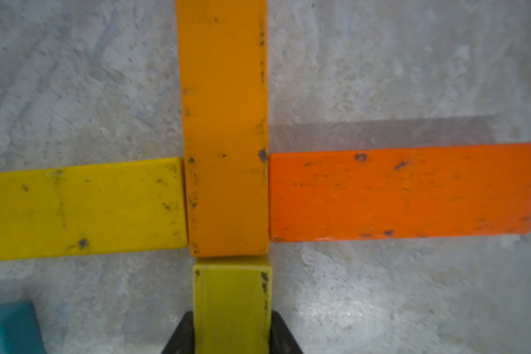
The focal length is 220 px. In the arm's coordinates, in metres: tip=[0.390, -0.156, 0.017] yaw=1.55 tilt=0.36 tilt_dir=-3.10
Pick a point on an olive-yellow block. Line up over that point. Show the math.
Olive-yellow block: pixel (230, 287)
Where the gripper would land: (233, 319)
Gap right in the image ~ 0.000 m
Gap up in the image ~ 0.022 m
Image right, in the arm's axes = (cos(yaw), sin(yaw)) = (cos(1.55), sin(1.55)) = (0.021, 1.000)
Image up, in the arm's axes = (-sin(yaw), cos(yaw)) = (-1.000, 0.021)
Move = gap right * image right + gap up * image up = 0.000 * (0.021, 1.000) + 0.022 * (-1.000, 0.021) = (-0.022, 0.000) m
Target = tip + move = (0.390, -0.156) + (-0.022, 0.000) = (0.368, -0.156) m
Length of the move = sqrt((-0.022)**2 + 0.000**2) = 0.022 m
Lined up already (within 0.02 m)? 0.022 >= 0.02, so no
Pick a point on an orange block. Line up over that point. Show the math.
Orange block: pixel (401, 192)
Where the gripper would land: (233, 319)
Gap right in the image ~ 0.056 m
Gap up in the image ~ 0.052 m
Image right, in the arm's axes = (cos(yaw), sin(yaw)) = (cos(1.55), sin(1.55)) = (0.021, 1.000)
Image up, in the arm's axes = (-sin(yaw), cos(yaw)) = (-1.000, 0.021)
Move = gap right * image right + gap up * image up = 0.056 * (0.021, 1.000) + 0.052 * (-1.000, 0.021) = (-0.051, 0.057) m
Target = tip + move = (0.390, -0.156) + (-0.051, 0.057) = (0.339, -0.099) m
Length of the move = sqrt((-0.051)**2 + 0.057**2) = 0.076 m
Lined up already (within 0.02 m)? 0.076 >= 0.02, so no
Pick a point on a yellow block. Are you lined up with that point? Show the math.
Yellow block: pixel (56, 209)
Where the gripper would land: (233, 319)
Gap right in the image ~ -0.059 m
Gap up in the image ~ 0.048 m
Image right, in the arm's axes = (cos(yaw), sin(yaw)) = (cos(1.55), sin(1.55)) = (0.021, 1.000)
Image up, in the arm's axes = (-sin(yaw), cos(yaw)) = (-1.000, 0.021)
Move = gap right * image right + gap up * image up = -0.059 * (0.021, 1.000) + 0.048 * (-1.000, 0.021) = (-0.049, -0.058) m
Target = tip + move = (0.390, -0.156) + (-0.049, -0.058) = (0.341, -0.214) m
Length of the move = sqrt((-0.049)**2 + (-0.058)**2) = 0.076 m
Lined up (within 0.02 m)? 0.076 >= 0.02, so no
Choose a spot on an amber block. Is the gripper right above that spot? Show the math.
Amber block: pixel (223, 122)
Where the gripper would land: (233, 319)
Gap right in the image ~ -0.003 m
Gap up in the image ~ 0.074 m
Image right, in the arm's axes = (cos(yaw), sin(yaw)) = (cos(1.55), sin(1.55)) = (0.021, 1.000)
Image up, in the arm's axes = (-sin(yaw), cos(yaw)) = (-1.000, 0.021)
Move = gap right * image right + gap up * image up = -0.003 * (0.021, 1.000) + 0.074 * (-1.000, 0.021) = (-0.074, -0.001) m
Target = tip + move = (0.390, -0.156) + (-0.074, -0.001) = (0.316, -0.157) m
Length of the move = sqrt((-0.074)**2 + (-0.001)**2) = 0.074 m
Lined up (within 0.02 m)? 0.074 >= 0.02, so no
